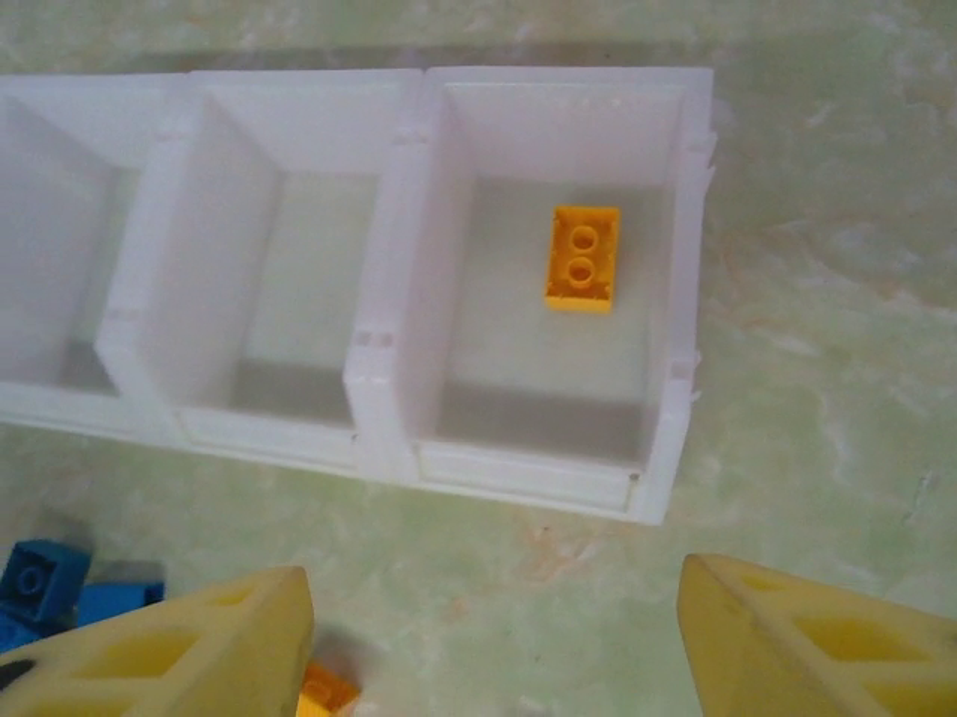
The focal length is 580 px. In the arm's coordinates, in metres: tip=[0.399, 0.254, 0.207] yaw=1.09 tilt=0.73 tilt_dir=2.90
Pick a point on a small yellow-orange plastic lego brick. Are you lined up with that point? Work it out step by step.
Small yellow-orange plastic lego brick: pixel (579, 284)
Spot straight below the gripper: (576, 541)
Error right in the picture ≈ 0.010 m
Error up in the picture ≈ 0.117 m
Picture right, in the arm's axes = (cos(yaw), sin(yaw)) = (cos(1.09), sin(1.09)) = (0.462, 0.887)
Picture up, in the arm's axes = (-sin(yaw), cos(yaw)) = (-0.887, 0.462)
Move = error right * picture right + error up * picture up = 0.010 * (0.462, 0.887) + 0.117 * (-0.887, 0.462) = (-0.099, 0.063) m
Goal = tip + move = (0.399, 0.254) + (-0.099, 0.063) = (0.300, 0.317) m
Length of the move = sqrt((-0.099)^2 + 0.063^2) = 0.117 m
Lined up (within 0.02 m)? 0.117 >= 0.02, so no
